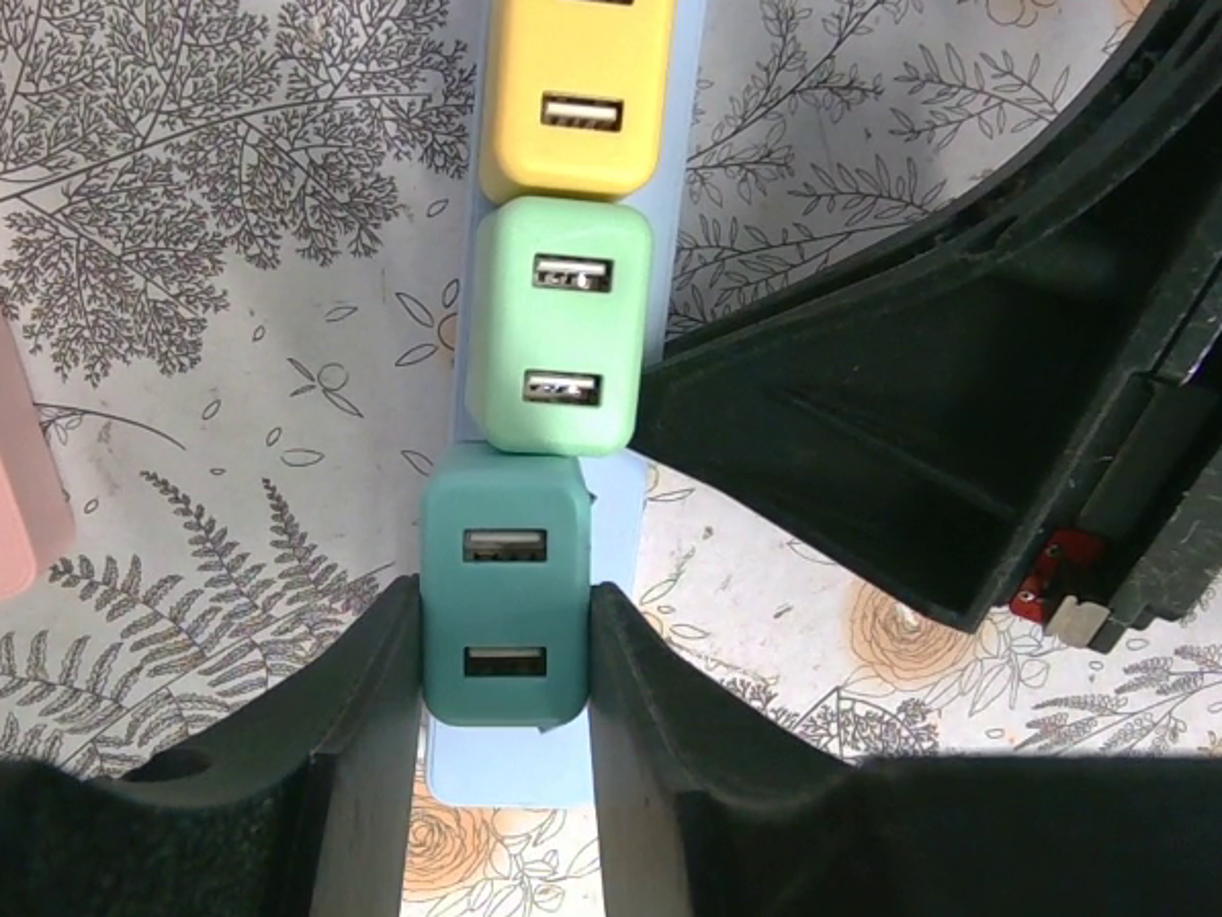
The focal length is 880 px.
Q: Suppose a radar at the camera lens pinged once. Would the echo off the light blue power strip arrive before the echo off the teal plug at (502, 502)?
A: no
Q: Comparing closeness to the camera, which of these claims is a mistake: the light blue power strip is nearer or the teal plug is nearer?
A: the light blue power strip is nearer
